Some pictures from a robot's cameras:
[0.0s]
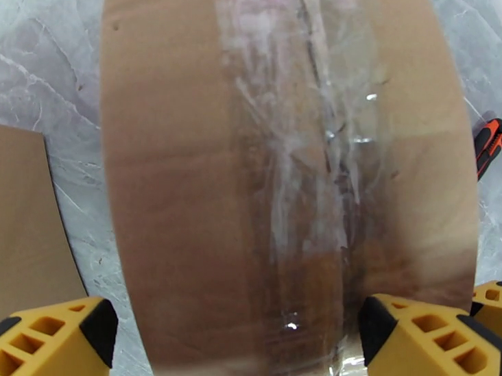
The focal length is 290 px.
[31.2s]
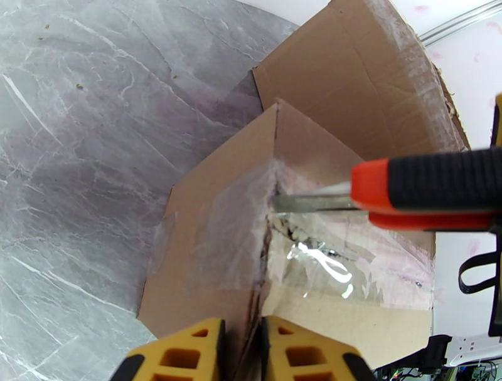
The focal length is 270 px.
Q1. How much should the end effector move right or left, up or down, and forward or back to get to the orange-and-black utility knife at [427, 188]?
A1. right 3.6 centimetres, up 6.5 centimetres and back 1.6 centimetres

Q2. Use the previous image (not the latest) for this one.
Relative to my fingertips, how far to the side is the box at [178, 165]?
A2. left 2.0 centimetres

